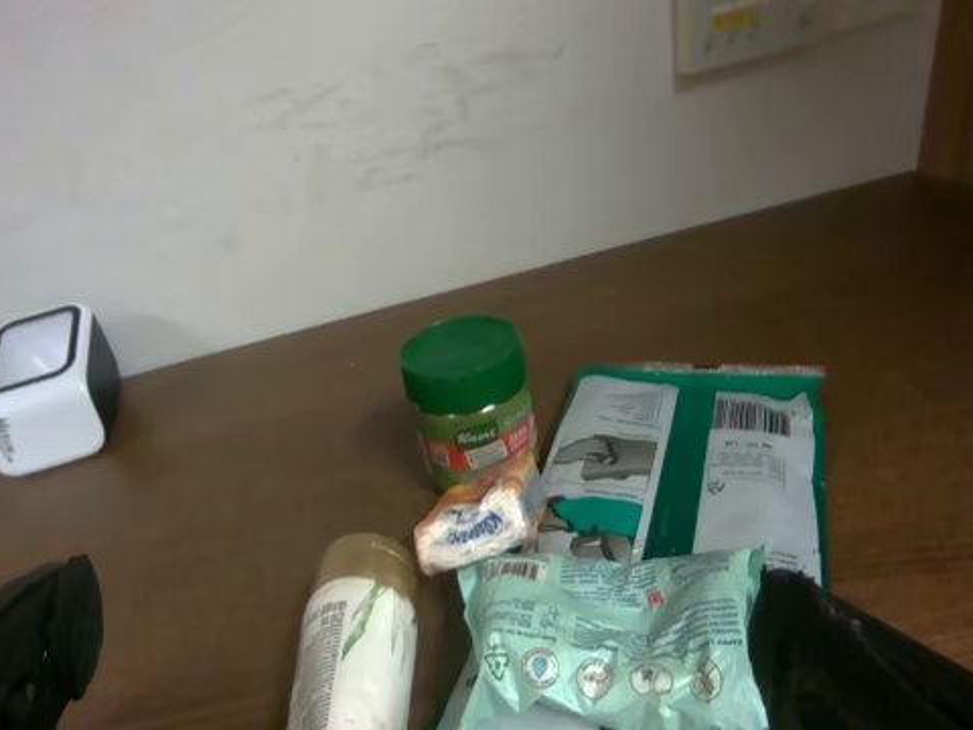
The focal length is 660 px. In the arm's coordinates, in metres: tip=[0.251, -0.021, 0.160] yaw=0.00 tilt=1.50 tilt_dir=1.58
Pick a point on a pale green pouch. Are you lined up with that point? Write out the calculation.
Pale green pouch: at (609, 629)
Where the gripper would land, going straight down: below the image
Offset right in the image ~ 0.042 m
Offset up in the image ~ 0.097 m
Image right, in the arm's axes = (cos(yaw), sin(yaw)) = (cos(0.00), sin(0.00)) = (1.000, 0.000)
Image up, in the arm's axes = (-sin(yaw), cos(yaw)) = (0.000, 1.000)
Move = offset right * image right + offset up * image up = 0.042 * (1.000, 0.000) + 0.097 * (0.000, 1.000) = (0.042, 0.097) m
Goal = tip + move = (0.251, -0.021) + (0.042, 0.097) = (0.293, 0.076) m
Length of the move = sqrt(0.042**2 + 0.097**2) = 0.106 m
Lined up (within 0.02 m)? 0.106 >= 0.02, so no
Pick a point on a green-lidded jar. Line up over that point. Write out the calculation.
Green-lidded jar: at (469, 406)
Where the gripper would land, going straight down: below the image
Offset right in the image ~ 0.005 m
Offset up in the image ~ 0.217 m
Image right, in the arm's axes = (cos(yaw), sin(yaw)) = (cos(0.00), sin(0.00)) = (1.000, 0.000)
Image up, in the arm's axes = (-sin(yaw), cos(yaw)) = (0.000, 1.000)
Move = offset right * image right + offset up * image up = 0.005 * (1.000, 0.000) + 0.217 * (0.000, 1.000) = (0.005, 0.217) m
Goal = tip + move = (0.251, -0.021) + (0.005, 0.217) = (0.256, 0.196) m
Length of the move = sqrt(0.005**2 + 0.217**2) = 0.217 m
Already lined up (within 0.02 m)? 0.217 >= 0.02, so no
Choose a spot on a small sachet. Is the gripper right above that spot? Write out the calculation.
Small sachet: at (475, 522)
Where the gripper would land, going straight down: below the image
Offset right in the image ~ 0.000 m
Offset up in the image ~ 0.144 m
Image right, in the arm's axes = (cos(yaw), sin(yaw)) = (cos(0.00), sin(0.00)) = (1.000, 0.000)
Image up, in the arm's axes = (-sin(yaw), cos(yaw)) = (0.000, 1.000)
Move = offset right * image right + offset up * image up = 0.000 * (1.000, 0.000) + 0.144 * (0.000, 1.000) = (0.000, 0.144) m
Goal = tip + move = (0.251, -0.021) + (0.000, 0.144) = (0.251, 0.123) m
Length of the move = sqrt(0.000**2 + 0.144**2) = 0.144 m
Lined up (within 0.02 m)? 0.144 >= 0.02, so no
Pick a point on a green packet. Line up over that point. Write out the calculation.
Green packet: at (690, 477)
Where the gripper would land, going straight down: below the image
Offset right in the image ~ 0.105 m
Offset up in the image ~ 0.194 m
Image right, in the arm's axes = (cos(yaw), sin(yaw)) = (cos(0.00), sin(0.00)) = (1.000, 0.000)
Image up, in the arm's axes = (-sin(yaw), cos(yaw)) = (0.000, 1.000)
Move = offset right * image right + offset up * image up = 0.105 * (1.000, 0.000) + 0.194 * (0.000, 1.000) = (0.105, 0.194) m
Goal = tip + move = (0.251, -0.021) + (0.105, 0.194) = (0.356, 0.173) m
Length of the move = sqrt(0.105**2 + 0.194**2) = 0.221 m
Already lined up (within 0.02 m)? 0.221 >= 0.02, so no
